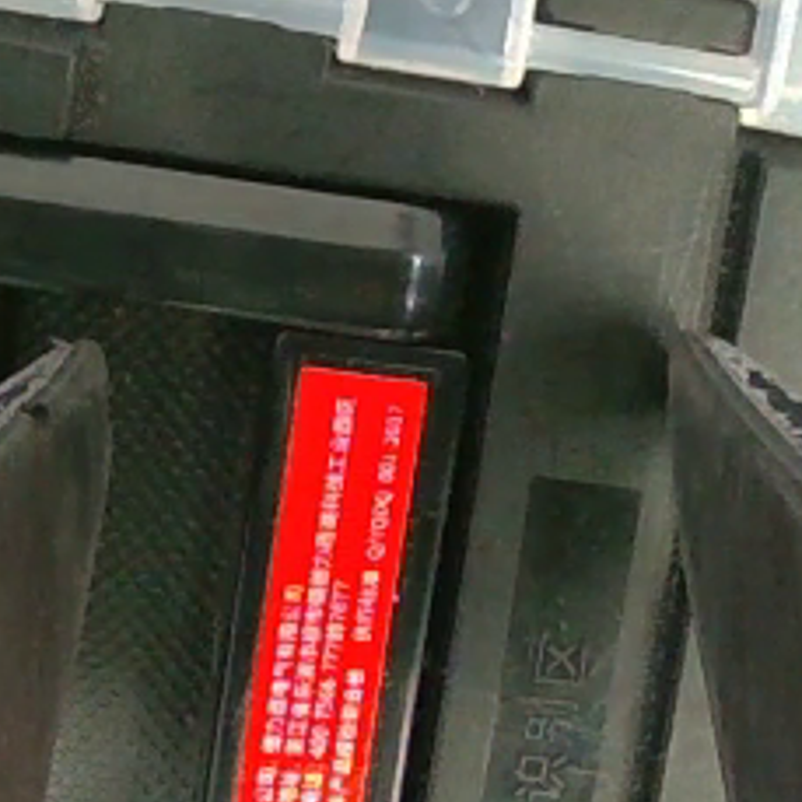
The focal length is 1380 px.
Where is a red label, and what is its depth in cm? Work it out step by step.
Pixel: (358, 425)
Endpoints: (250, 699), (374, 718)
Span in the image = √((374 - 250)² + (718 - 699)²) = 125 px
Physical span ≈ 1.4 cm
Depth = focal length × physical span / span in the image = 1380 × 1.4 / 125 = 15.5 cm
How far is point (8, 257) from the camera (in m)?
0.141
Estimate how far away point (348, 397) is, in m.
0.146
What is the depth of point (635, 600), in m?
0.155
